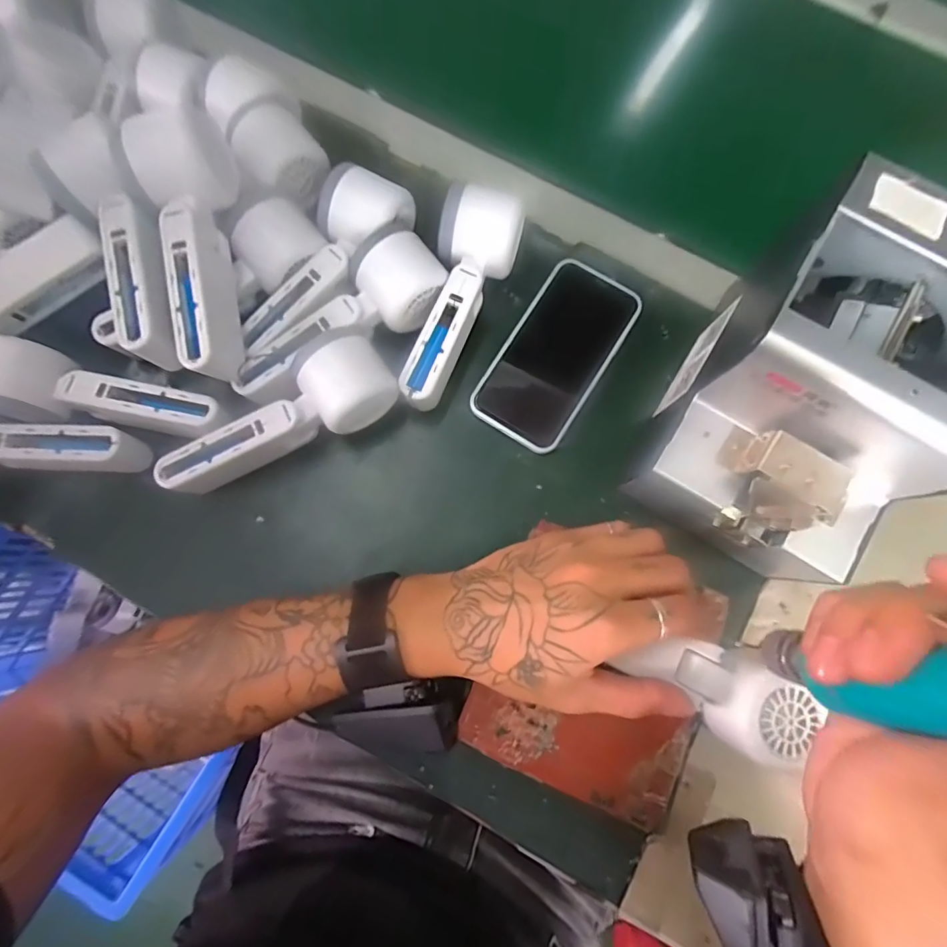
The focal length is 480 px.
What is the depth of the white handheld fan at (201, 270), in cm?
31.3
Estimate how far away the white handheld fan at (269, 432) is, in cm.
34.3
